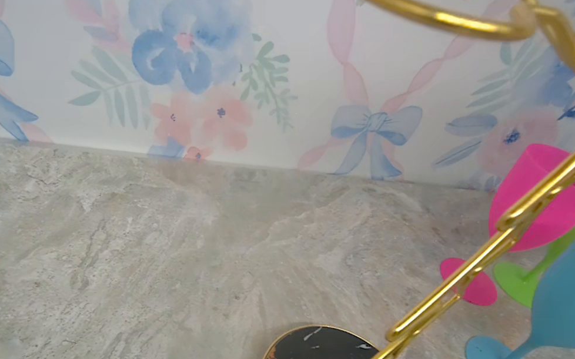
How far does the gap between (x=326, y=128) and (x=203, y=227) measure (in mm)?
260

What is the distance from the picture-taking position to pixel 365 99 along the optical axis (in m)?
0.628

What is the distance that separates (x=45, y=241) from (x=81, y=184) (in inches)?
3.80

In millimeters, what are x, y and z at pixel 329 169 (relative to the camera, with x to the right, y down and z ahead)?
(63, -9, 680)

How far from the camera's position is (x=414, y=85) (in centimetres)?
63.7

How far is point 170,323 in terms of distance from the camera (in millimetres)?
350

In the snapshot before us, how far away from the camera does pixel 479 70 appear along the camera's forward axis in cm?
65.2

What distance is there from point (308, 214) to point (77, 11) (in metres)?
0.360

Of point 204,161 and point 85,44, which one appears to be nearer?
point 85,44

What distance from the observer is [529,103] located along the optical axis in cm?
71.4

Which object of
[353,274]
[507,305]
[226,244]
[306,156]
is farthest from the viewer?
[306,156]

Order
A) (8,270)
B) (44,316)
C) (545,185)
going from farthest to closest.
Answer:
(8,270), (44,316), (545,185)

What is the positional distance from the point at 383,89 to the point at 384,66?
3.2 cm

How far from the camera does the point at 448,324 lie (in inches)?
18.62

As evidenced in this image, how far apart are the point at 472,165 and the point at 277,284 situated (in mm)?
474

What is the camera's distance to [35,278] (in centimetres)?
33.7

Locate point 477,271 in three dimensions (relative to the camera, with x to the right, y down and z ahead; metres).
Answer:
(0.087, 0.042, 0.197)

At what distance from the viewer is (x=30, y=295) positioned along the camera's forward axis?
12.71 inches

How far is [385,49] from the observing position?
59.2 cm

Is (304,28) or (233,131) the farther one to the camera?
(233,131)

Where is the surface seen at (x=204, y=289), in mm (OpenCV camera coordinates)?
(-88, 109, 395)

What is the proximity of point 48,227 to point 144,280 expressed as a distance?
12.1 centimetres

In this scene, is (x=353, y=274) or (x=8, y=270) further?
(x=353, y=274)
